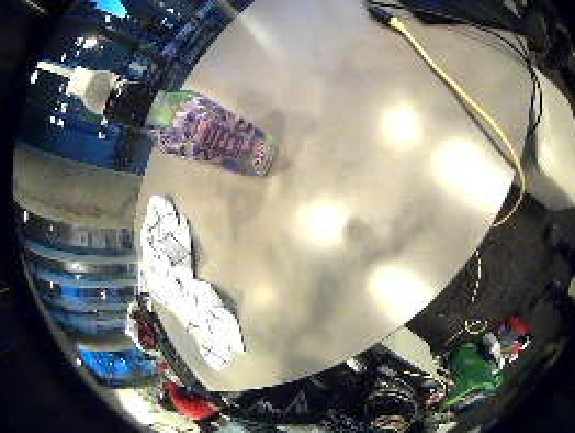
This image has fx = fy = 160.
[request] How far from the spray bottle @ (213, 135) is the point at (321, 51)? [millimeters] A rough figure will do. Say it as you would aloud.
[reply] two hundred thirty-seven millimetres
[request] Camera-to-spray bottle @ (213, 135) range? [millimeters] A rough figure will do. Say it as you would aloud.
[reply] one hundred thirty-three millimetres
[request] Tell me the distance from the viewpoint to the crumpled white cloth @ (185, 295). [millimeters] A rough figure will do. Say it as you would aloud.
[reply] three hundred twenty-six millimetres
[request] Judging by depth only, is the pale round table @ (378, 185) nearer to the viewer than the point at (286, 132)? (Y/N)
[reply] Y
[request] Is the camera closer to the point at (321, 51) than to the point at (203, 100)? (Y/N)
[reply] N
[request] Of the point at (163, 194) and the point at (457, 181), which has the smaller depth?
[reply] the point at (457, 181)
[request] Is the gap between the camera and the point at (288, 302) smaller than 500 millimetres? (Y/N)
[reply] Y
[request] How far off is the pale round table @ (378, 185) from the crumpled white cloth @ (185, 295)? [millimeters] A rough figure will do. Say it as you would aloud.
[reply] four hundred twenty-one millimetres
